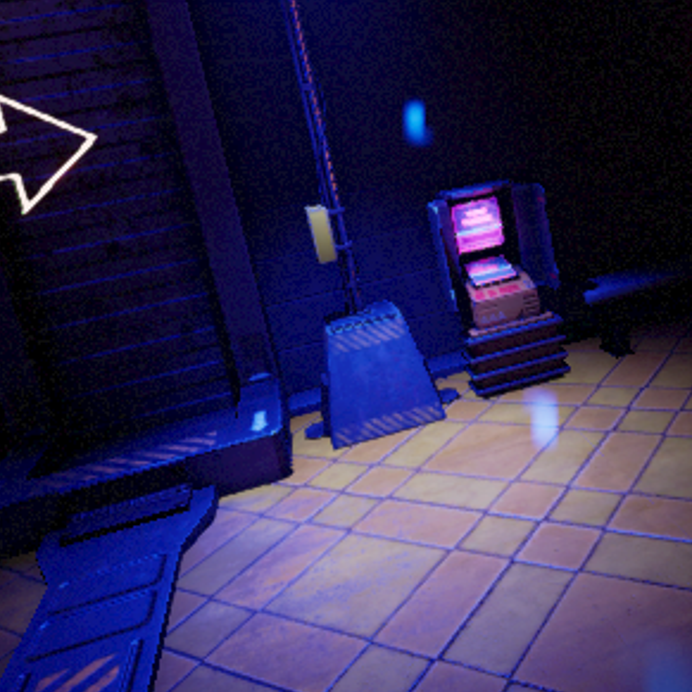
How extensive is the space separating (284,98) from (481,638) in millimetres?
5563

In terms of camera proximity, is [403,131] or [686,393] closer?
[686,393]

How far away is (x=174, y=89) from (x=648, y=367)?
17.1 feet

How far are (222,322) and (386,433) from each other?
7.09 ft

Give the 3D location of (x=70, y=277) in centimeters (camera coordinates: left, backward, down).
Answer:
(260, -785, -72)

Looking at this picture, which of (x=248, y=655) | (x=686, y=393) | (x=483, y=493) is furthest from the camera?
(x=686, y=393)

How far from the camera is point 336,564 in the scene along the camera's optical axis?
5.33 metres

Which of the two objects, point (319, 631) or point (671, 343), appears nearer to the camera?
point (319, 631)

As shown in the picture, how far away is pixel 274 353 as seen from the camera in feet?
26.4

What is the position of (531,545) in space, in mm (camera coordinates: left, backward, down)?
(-1195, -4895, 1248)

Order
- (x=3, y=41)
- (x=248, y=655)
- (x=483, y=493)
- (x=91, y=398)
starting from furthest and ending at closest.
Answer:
(x=91, y=398)
(x=3, y=41)
(x=483, y=493)
(x=248, y=655)

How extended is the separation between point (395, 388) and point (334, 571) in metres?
2.18

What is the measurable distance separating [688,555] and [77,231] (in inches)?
241

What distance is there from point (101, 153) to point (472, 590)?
537 centimetres

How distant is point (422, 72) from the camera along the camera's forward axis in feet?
25.5

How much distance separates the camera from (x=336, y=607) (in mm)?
4882

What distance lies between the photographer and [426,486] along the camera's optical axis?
601 cm

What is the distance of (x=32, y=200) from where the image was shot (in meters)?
7.42

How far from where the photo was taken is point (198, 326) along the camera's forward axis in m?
8.08

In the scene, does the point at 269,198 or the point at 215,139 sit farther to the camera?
the point at 269,198

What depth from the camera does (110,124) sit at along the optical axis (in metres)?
7.51

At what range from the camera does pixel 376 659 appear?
4.34 meters

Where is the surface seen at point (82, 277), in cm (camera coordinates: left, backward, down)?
(250, -786, -72)
